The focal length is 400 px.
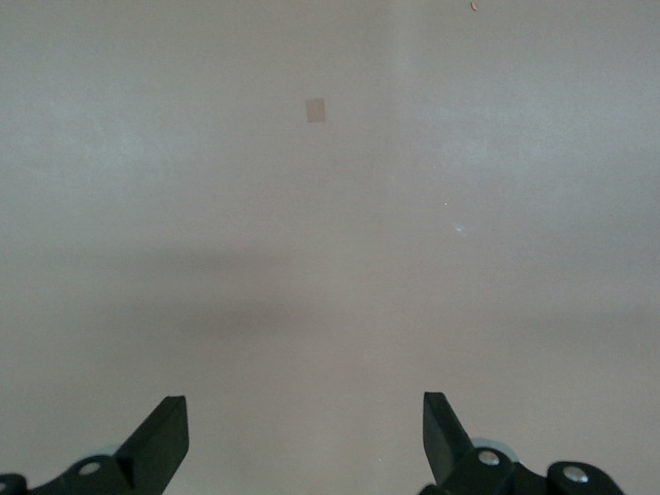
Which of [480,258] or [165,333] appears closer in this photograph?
[480,258]

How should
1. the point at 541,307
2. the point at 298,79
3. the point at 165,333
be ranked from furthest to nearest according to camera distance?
the point at 165,333, the point at 541,307, the point at 298,79

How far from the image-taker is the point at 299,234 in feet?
1.787

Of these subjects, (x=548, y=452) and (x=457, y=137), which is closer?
(x=457, y=137)

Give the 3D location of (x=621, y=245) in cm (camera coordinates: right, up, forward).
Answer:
(38.1, 0.8, 52.4)

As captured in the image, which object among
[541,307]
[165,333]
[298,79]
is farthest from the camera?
[165,333]

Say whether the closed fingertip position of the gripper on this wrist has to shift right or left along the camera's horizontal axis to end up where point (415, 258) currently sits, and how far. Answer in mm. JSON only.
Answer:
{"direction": "right", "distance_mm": 121}

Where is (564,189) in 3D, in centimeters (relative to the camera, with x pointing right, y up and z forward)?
(30.1, 8.2, 51.6)

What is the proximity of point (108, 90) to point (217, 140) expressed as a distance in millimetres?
158

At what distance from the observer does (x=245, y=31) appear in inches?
19.83

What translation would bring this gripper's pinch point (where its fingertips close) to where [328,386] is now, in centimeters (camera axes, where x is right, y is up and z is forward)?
(0.3, -13.3, 41.6)

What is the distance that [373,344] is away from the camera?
0.566m

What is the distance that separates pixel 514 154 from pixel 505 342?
0.842 ft

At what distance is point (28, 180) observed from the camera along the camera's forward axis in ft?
1.806

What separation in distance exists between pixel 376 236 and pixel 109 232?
373mm

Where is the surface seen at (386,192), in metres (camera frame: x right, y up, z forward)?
(0.070, 0.079, 0.529)

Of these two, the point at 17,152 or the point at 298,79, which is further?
the point at 17,152

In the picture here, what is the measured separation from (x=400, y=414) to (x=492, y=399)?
13.3 cm

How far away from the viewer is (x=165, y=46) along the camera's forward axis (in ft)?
1.679

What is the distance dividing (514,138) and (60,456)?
813 millimetres

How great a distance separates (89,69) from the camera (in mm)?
521

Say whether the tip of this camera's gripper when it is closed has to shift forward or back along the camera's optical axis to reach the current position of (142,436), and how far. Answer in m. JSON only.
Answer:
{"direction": "back", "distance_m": 0.044}

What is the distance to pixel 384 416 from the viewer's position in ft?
1.913

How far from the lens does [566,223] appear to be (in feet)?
1.717

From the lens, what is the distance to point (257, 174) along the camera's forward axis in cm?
53.4

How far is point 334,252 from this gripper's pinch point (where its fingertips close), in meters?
0.388

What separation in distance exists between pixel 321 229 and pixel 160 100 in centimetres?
27.2
